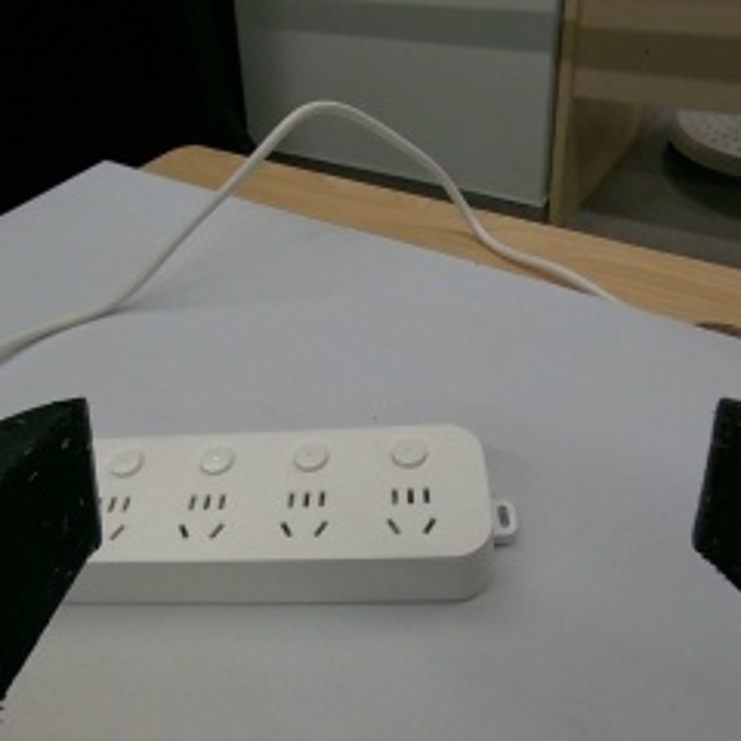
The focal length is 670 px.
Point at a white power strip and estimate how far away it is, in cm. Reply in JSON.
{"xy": [316, 517], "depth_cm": 26.7}
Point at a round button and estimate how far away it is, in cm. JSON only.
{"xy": [313, 455], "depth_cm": 29.0}
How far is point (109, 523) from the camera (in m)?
0.278
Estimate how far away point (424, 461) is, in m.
0.282
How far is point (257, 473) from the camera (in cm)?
28.8
